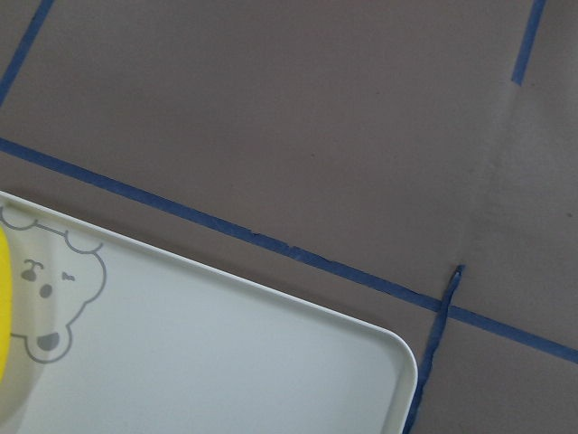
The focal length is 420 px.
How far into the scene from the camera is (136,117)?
0.347m

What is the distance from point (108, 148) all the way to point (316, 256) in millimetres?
190

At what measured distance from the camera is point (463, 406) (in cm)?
32.9

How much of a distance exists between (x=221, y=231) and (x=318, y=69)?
0.161m

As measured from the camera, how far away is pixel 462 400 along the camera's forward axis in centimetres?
33.0

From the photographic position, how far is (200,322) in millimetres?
326

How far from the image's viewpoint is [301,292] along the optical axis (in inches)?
13.15

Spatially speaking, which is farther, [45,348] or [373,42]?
[373,42]

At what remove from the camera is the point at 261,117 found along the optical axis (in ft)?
1.155

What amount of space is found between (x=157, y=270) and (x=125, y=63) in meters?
0.176

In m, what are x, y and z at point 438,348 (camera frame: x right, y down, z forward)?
(0.118, 0.103, 0.334)

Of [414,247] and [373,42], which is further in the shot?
[373,42]

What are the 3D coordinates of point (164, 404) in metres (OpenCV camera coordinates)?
(-0.094, 0.140, 0.317)

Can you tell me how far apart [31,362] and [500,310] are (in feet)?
1.210

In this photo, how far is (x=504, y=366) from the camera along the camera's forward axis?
13.18 inches

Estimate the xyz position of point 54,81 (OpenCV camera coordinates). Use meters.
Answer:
(-0.195, -0.114, 0.347)

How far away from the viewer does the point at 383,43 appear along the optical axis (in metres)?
0.367

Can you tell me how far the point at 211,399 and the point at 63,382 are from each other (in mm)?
112

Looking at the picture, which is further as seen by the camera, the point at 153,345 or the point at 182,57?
the point at 182,57

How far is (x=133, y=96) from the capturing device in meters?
0.349
